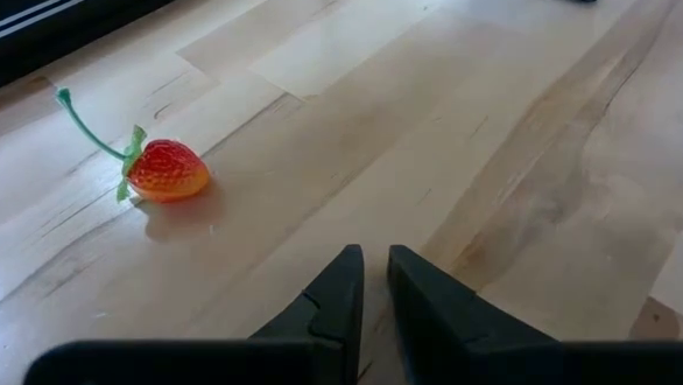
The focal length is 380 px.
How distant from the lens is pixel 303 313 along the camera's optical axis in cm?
6.7

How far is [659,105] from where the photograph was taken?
0.15 m

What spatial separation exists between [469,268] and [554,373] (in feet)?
0.25

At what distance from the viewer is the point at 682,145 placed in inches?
5.38

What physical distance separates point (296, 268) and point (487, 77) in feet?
0.39

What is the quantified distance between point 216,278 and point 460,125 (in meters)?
0.11

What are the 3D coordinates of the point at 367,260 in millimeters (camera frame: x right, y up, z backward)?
(8, -20, -113)

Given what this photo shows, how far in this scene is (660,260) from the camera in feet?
0.36

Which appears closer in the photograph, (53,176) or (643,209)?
(643,209)

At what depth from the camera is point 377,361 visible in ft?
0.30

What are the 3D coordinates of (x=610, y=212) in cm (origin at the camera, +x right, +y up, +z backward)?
(8.8, -0.7, -12.2)

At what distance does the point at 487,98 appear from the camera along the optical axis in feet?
0.52

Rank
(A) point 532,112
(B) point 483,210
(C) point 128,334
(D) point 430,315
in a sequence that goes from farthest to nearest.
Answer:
(A) point 532,112, (B) point 483,210, (C) point 128,334, (D) point 430,315

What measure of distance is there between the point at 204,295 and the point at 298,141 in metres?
0.06

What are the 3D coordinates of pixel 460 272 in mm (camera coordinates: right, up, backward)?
(35, -23, -109)

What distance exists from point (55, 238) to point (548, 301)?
6.23 inches

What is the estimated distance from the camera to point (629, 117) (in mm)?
147

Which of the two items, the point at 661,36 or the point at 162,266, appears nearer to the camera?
the point at 162,266

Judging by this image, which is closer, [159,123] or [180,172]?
[180,172]

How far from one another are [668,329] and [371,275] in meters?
0.08

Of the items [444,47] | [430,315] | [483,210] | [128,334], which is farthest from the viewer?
[444,47]

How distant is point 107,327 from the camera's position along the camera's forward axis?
4.18 inches

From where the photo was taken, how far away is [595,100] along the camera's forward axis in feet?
0.50
